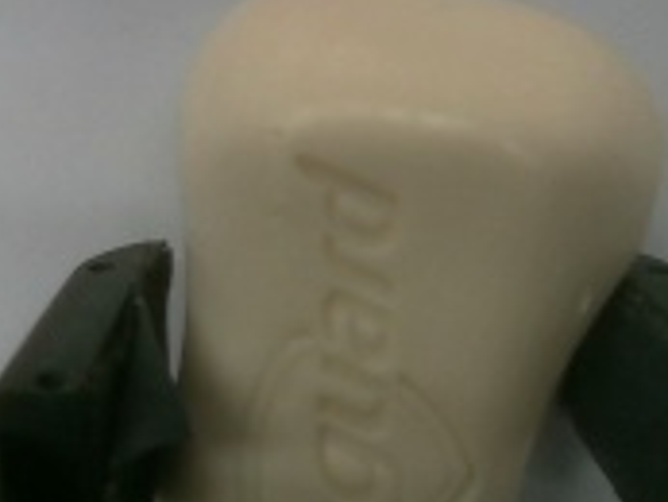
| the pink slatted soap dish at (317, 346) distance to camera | no pink slatted soap dish in view |
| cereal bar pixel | no cereal bar in view |
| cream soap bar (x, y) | (403, 345) |
